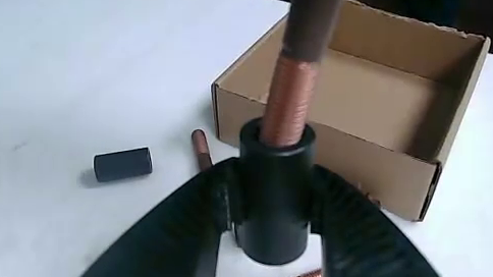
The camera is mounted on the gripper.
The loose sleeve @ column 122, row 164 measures 1.9cm across.
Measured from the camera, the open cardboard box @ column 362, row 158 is 27.1cm away.
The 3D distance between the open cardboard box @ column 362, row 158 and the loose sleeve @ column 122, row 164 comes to 15.2cm.
